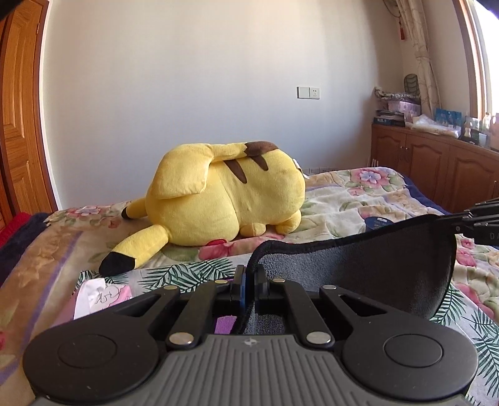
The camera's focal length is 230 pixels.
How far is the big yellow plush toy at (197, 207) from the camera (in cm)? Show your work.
Actual span: about 22.4 cm
Endpoints: (182, 144), (206, 243)
Span in pixels = sqrt((206 - 182)^2 + (243 - 144)^2) = 102 px
Distance = focal length * actual span / span in pixels = 230 * 22.4 / 102 = 50.5 cm
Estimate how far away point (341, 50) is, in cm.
128.9
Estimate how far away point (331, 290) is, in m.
0.090
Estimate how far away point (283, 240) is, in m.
0.542
